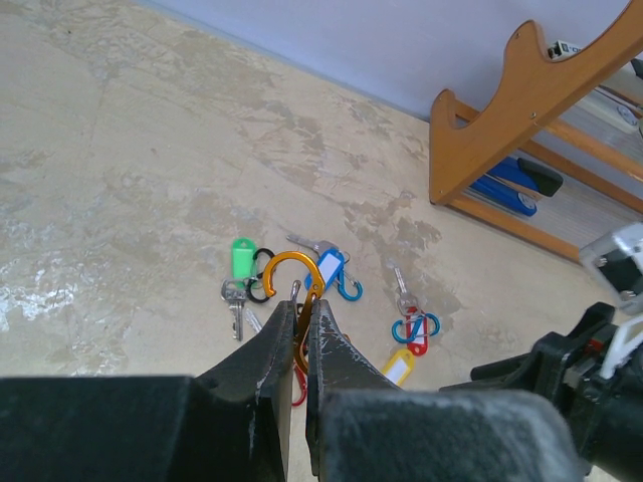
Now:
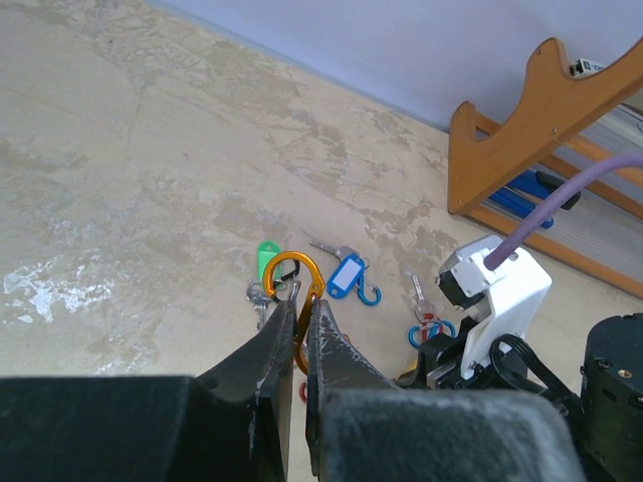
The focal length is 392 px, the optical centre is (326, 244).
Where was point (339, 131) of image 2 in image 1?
[315, 122]
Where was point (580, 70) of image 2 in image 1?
[558, 53]
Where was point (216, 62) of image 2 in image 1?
[184, 53]
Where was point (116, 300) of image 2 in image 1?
[79, 305]
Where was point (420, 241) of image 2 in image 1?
[402, 233]
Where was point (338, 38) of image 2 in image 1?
[312, 26]
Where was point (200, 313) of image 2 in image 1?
[171, 316]
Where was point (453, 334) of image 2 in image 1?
[437, 327]
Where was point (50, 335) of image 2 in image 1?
[7, 346]
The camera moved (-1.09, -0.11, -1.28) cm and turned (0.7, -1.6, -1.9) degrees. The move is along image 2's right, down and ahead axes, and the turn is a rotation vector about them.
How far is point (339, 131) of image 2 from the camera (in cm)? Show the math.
Match in image 1: (315, 122)
Lens distortion: small
Corrected for the turn = (315, 122) rotated by (-0.7, 1.6, 1.9) degrees = (330, 127)
Disparity in x = 330 − 339 = -9 px, too small to triangulate
Depth by eye ≈ 47.2 cm
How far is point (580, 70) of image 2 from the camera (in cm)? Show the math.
Match in image 1: (558, 53)
Lens distortion: small
Corrected for the turn = (558, 53) rotated by (-0.7, 1.6, 1.9) degrees = (578, 64)
Disparity in y = 64 − 70 = -6 px, too small to triangulate
Depth by eye ≈ 38.7 cm
